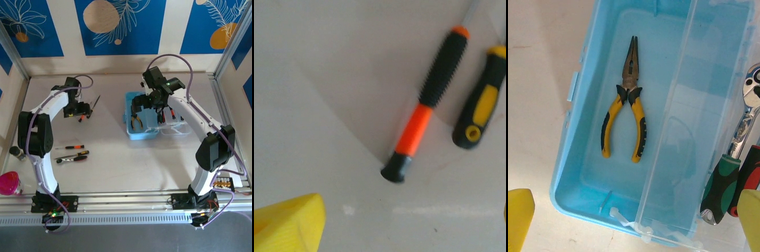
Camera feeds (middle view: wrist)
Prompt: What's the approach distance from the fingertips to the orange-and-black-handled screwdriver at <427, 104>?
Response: It's 4.9 centimeters.

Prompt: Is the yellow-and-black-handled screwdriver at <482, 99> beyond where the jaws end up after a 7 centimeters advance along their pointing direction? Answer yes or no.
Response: no

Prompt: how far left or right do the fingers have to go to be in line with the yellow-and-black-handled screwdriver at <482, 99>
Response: For the yellow-and-black-handled screwdriver at <482, 99>: 3.8 centimeters to the right.

